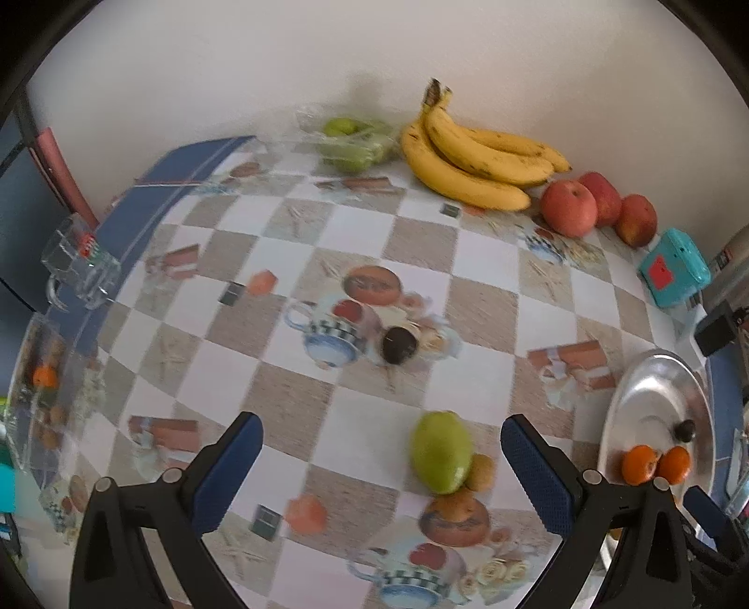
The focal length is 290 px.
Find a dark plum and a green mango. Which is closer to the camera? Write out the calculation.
Dark plum: pixel (398, 345), depth: about 20.4 cm
Green mango: pixel (441, 452), depth: about 15.5 cm
Depths: 15.5 < 20.4
Closer: green mango
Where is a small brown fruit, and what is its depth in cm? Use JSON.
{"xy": [482, 471], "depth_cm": 16.2}
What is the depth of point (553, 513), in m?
0.063
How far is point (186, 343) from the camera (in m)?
0.223
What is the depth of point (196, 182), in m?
0.344
